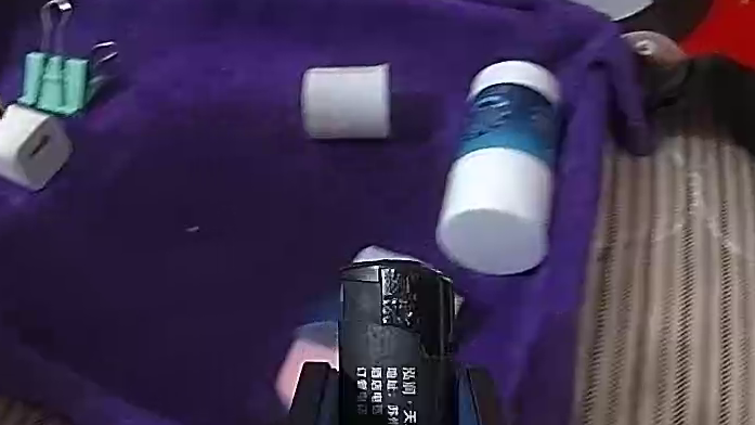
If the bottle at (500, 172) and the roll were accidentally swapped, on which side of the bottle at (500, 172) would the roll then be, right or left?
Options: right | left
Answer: right
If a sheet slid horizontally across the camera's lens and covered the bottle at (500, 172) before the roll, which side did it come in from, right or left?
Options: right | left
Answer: right
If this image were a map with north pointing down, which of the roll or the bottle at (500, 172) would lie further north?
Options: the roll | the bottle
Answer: the bottle
